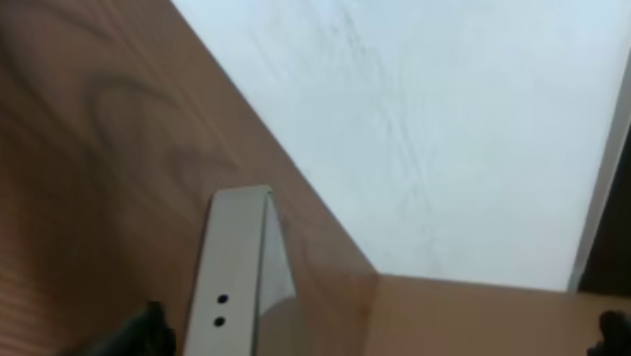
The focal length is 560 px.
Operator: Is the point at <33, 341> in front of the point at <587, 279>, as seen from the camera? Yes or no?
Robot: Yes.
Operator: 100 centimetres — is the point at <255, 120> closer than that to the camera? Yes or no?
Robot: Yes.
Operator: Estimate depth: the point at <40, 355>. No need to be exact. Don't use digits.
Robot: Thirty-eight centimetres.
